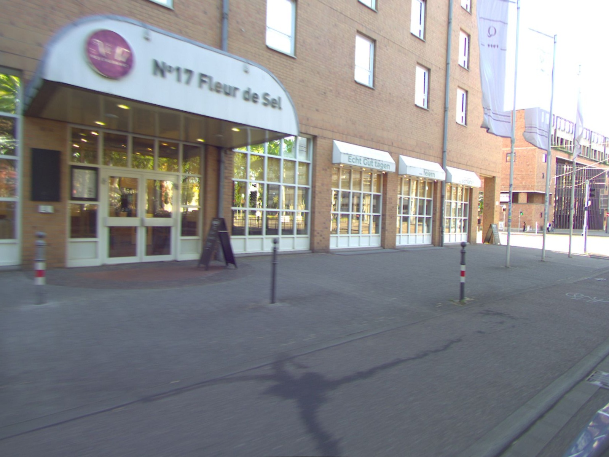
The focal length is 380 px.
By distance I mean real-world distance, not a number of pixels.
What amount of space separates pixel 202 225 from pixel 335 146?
5.32m

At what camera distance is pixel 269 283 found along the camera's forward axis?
7219 mm

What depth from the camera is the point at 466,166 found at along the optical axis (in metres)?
19.4

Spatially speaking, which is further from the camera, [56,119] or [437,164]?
[437,164]

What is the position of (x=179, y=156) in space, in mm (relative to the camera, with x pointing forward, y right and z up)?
(9584, -3167, 1752)

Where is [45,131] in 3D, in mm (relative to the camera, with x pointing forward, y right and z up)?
(7528, -5152, 1854)

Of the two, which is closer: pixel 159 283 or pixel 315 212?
pixel 159 283

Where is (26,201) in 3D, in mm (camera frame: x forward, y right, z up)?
(7396, -5415, 502)

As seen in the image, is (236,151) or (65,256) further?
(236,151)

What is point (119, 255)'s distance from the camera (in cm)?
1031

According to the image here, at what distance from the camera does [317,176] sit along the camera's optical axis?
12461 mm

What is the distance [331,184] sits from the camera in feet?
43.5

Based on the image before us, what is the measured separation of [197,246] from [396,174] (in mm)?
8771

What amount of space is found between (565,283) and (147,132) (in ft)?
33.9

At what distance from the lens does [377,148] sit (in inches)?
566

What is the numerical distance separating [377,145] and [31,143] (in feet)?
35.6

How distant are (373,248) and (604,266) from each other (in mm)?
7856

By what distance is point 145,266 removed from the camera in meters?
8.63

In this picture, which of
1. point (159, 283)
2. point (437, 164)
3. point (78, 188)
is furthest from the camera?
point (437, 164)

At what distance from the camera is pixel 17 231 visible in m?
7.49

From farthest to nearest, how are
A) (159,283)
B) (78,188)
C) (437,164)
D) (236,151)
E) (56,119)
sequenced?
(437,164)
(236,151)
(78,188)
(56,119)
(159,283)

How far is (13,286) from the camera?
6.07 m

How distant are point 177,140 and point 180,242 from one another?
2501 mm
